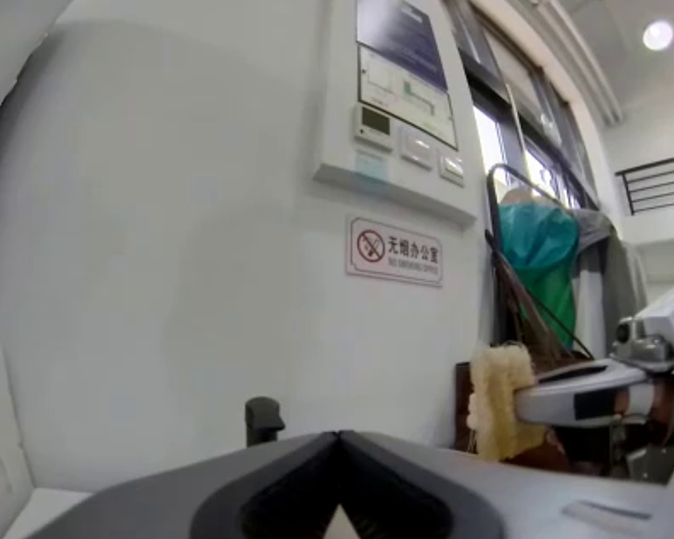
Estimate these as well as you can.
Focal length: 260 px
the point at column 453, row 303 distance to camera (mm) = 583
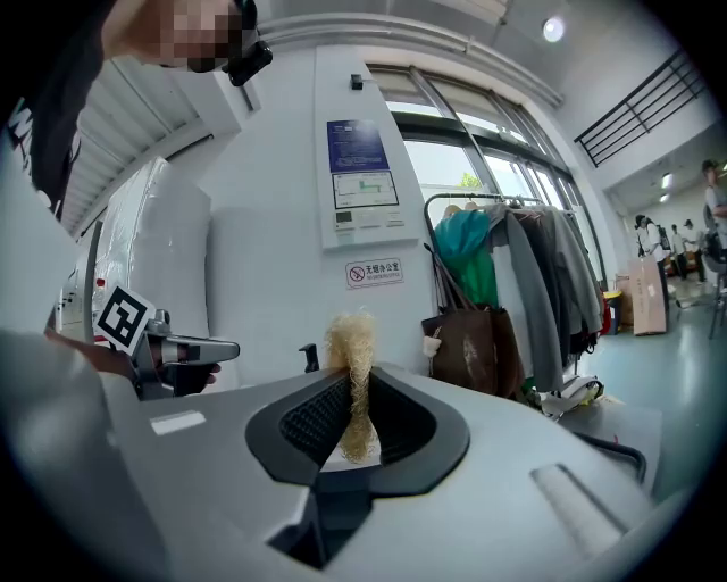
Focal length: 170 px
the point at column 510, row 302 distance to camera (mm) = 516
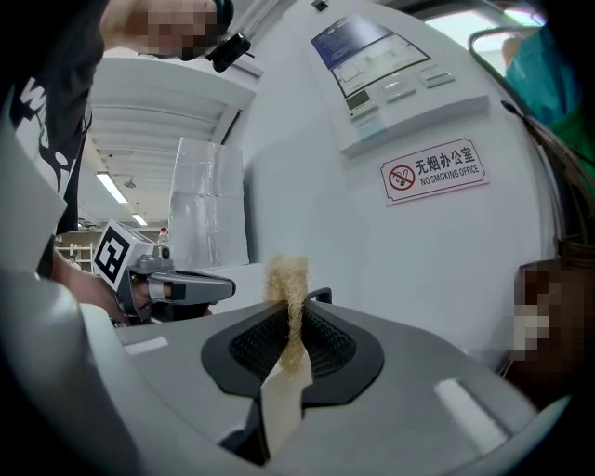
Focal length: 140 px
the point at column 386, row 127 distance to camera (mm) = 258
